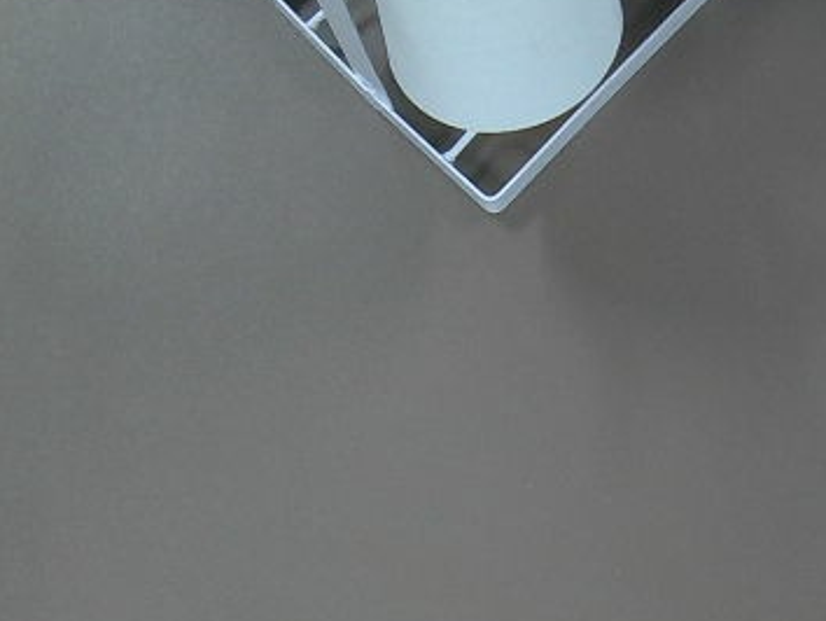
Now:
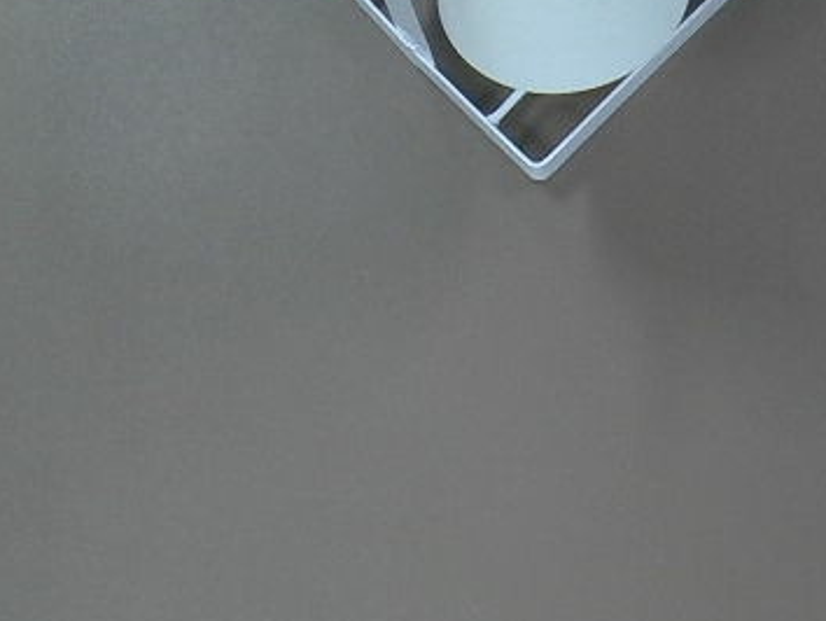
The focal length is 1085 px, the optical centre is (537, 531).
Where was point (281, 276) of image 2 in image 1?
[252, 310]
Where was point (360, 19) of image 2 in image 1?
[322, 67]
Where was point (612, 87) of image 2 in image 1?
[558, 124]
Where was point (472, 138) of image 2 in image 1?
[430, 175]
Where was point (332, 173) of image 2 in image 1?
[299, 212]
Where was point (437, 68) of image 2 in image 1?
[394, 111]
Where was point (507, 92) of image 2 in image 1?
[458, 132]
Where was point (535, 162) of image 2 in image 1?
[489, 196]
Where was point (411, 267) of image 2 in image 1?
[376, 297]
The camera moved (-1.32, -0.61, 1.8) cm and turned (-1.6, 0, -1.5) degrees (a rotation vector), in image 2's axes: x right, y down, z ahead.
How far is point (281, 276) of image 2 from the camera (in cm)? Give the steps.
Same point in image 1: (252, 310)
Lens distortion: small
Without the rotation = (252, 310) rotated by (1.6, 0, 1.5) degrees = (257, 271)
Disparity in x = 257 - 281 = -24 px
Pixels from centre = 257 - 537 = -280 px
Depth = (focal length · move right - pixels from centre · move ahead) / disparity = (1085 · (-1.32) - (-280) · 1.8) / (-24) = (-1432.2 - (-504)) / (-24) = -928.2 / (-24) = 38.7 cm
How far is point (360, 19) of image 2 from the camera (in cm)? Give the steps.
Same point in image 1: (322, 67)
Lens distortion: small
Without the rotation = (322, 67) rotated by (1.6, 0, 1.5) degrees = (332, 25)
Disparity in x = 332 - 360 = -28 px
Pixels from centre = 332 - 537 = -205 px
Depth = (focal length · move right - pixels from centre · move ahead) / disparity = (1085 · (-1.32) - (-205) · 1.8) / (-28) = (-1432.2 - (-369)) / (-28) = -1063.2 / (-28) = 38.0 cm
